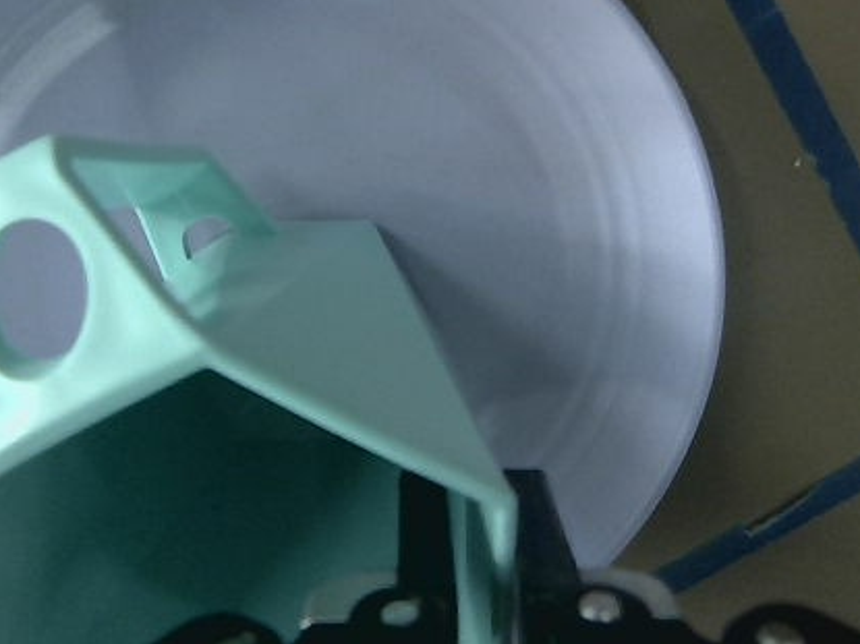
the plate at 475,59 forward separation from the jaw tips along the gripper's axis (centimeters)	6.5
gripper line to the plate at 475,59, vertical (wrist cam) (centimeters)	7.9 up
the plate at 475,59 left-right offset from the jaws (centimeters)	0.4 to the right
